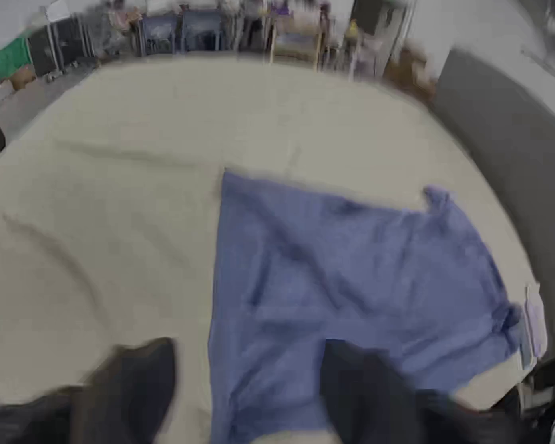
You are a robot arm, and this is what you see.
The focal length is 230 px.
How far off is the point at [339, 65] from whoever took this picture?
approximately 319.8 centimeters
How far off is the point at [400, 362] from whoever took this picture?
approximately 25.2 centimeters
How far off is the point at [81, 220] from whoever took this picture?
approximately 28.4 centimeters
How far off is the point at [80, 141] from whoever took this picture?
approximately 40.9 centimeters
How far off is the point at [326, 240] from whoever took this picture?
approximately 35.9 centimeters
